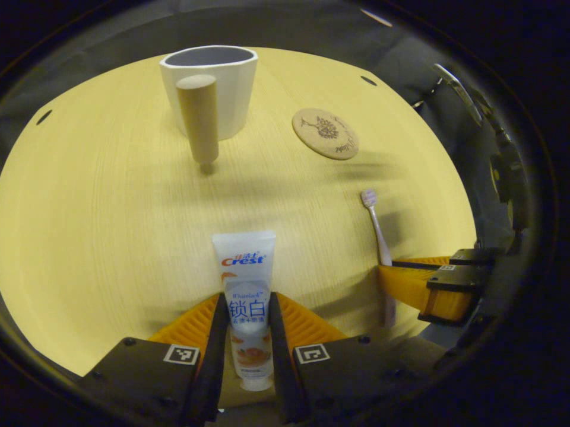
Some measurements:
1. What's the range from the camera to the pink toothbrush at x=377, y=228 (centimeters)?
19.9 cm
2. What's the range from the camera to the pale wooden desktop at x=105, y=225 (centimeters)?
11.8 cm
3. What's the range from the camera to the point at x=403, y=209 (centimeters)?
23.3 cm
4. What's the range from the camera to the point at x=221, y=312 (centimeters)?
10.8 cm
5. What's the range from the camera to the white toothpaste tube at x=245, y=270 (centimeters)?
13.7 cm
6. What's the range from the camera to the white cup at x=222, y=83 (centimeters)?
10.9 cm
